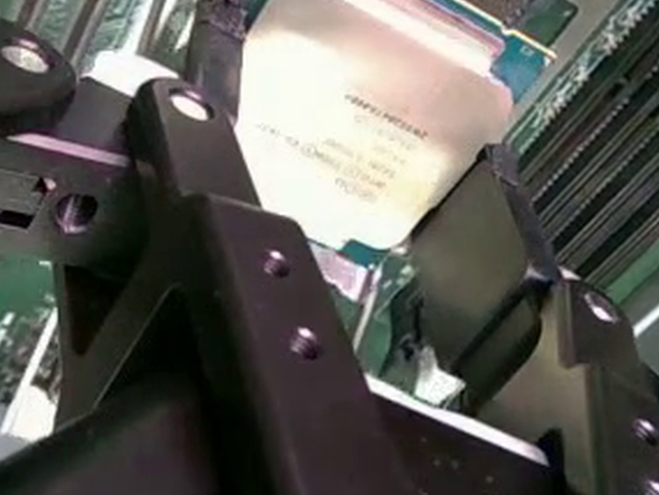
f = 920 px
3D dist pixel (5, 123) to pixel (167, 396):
1.5 inches.
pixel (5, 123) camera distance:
3.7 inches.
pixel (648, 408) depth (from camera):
4.1 inches.
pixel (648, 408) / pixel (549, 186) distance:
3.8 inches.
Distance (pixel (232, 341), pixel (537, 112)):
4.9 inches.
